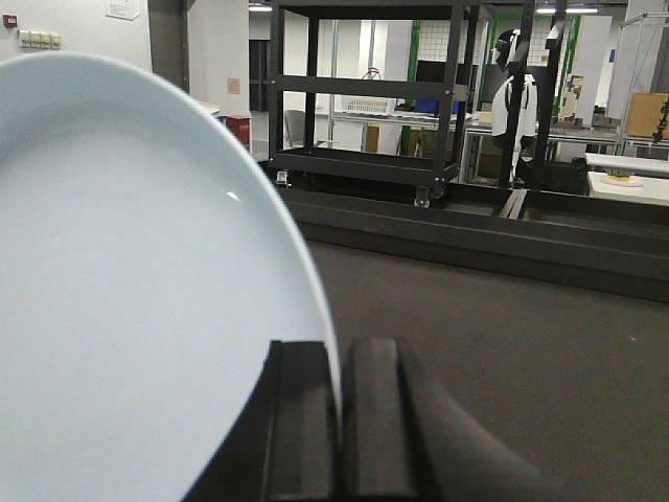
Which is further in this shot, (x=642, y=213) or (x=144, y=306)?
(x=642, y=213)

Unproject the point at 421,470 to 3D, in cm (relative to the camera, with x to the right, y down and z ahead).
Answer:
(1.3, 3.4, 7.4)

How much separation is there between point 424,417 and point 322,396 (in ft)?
0.060

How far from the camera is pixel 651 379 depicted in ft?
2.194

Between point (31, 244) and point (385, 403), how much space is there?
148 mm

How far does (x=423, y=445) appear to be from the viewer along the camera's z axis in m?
0.076

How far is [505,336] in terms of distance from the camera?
29.79 inches

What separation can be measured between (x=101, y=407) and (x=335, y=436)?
121 millimetres

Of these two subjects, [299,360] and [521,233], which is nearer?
[299,360]

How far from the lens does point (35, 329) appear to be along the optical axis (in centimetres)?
18.0

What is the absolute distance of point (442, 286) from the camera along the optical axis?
0.918 meters

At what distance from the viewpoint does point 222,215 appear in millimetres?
165

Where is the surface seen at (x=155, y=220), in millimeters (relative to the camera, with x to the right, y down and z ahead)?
(-60, -5, 176)

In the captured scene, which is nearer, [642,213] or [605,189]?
[642,213]

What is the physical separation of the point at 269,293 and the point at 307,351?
2.20 inches

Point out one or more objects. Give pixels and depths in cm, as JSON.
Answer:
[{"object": "plate", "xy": [137, 293], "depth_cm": 17.7}]

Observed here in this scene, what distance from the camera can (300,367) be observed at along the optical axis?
0.327 feet

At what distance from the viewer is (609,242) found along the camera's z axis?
1.120 m
